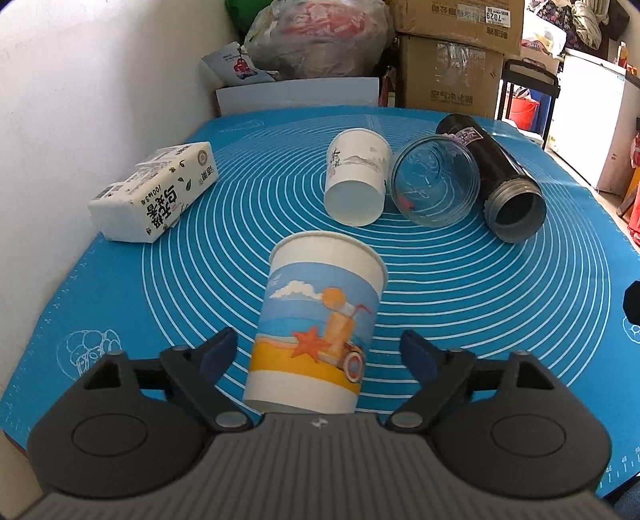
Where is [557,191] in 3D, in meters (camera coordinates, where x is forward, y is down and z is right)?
(0.304, -0.097, 0.318)

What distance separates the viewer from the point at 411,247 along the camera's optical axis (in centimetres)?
23.4

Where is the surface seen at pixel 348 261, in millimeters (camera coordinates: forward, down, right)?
(133, -1, 12)

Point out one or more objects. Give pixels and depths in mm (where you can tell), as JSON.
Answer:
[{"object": "white tissue pack", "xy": [156, 192], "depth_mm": 238}, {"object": "clear glass cup", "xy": [434, 182]}, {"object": "black flask", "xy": [496, 180], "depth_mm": 215}]

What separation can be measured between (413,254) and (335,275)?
12.0 centimetres

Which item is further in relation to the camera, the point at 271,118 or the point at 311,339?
the point at 271,118

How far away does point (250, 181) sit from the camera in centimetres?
32.9

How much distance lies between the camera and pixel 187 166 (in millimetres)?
273

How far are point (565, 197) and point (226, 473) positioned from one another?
0.442m

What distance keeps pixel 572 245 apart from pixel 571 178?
8.48 inches

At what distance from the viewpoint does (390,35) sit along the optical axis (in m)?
0.554

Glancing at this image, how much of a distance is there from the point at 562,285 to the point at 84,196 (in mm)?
491

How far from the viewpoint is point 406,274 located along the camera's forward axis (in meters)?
0.214

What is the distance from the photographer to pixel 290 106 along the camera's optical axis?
0.561 m

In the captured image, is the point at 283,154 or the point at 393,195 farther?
the point at 283,154

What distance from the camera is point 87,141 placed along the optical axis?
0.820 ft

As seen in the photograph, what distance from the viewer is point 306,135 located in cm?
43.3

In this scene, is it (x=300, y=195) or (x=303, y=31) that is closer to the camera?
(x=300, y=195)
